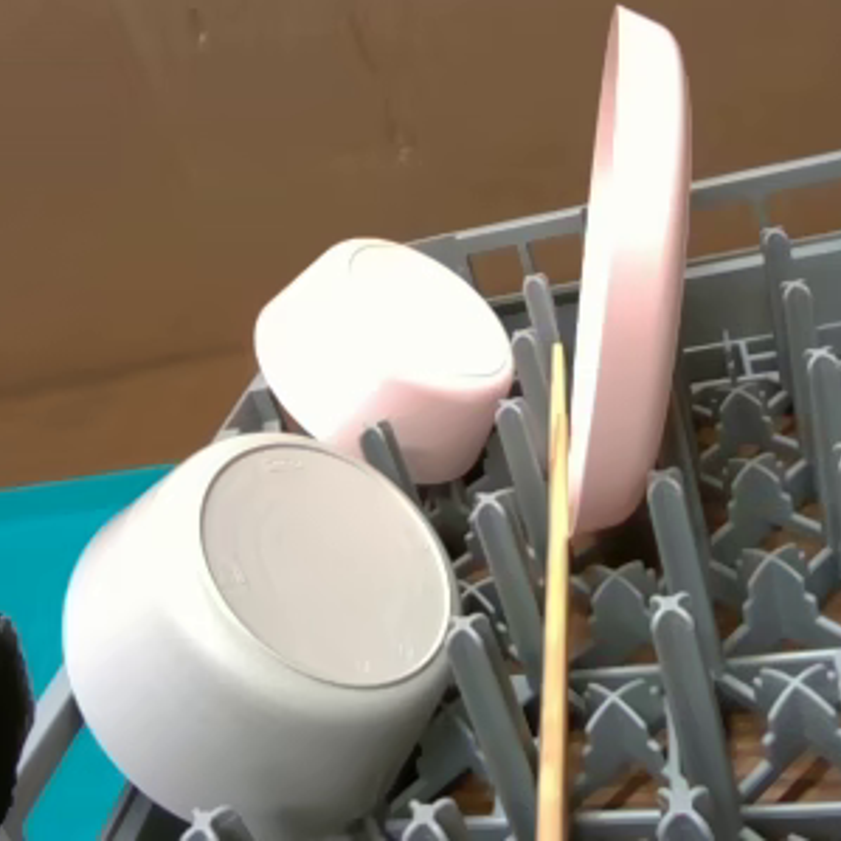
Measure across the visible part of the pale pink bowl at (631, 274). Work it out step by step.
Physical span ≈ 15.4 cm
Edges: (609, 524), (655, 23)
Span in pixels = √((655 - 609)² + (524 - 23)²) = 503 px
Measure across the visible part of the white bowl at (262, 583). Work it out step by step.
Physical span ≈ 10.6 cm
Edges: (99, 532), (419, 732)
Span in pixels = √((419 - 99)² + (732 - 532)²) = 377 px
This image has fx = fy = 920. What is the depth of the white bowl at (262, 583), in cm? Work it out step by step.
Depth = focal length × physical span / span in pixels = 920 × 10.6 / 377 = 25.9 cm
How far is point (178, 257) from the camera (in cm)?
67.2
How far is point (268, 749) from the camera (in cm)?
22.4
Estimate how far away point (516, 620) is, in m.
0.294
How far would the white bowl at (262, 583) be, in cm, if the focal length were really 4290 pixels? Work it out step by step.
Depth = focal length × physical span / span in pixels = 4290 × 10.6 / 377 = 120.6 cm
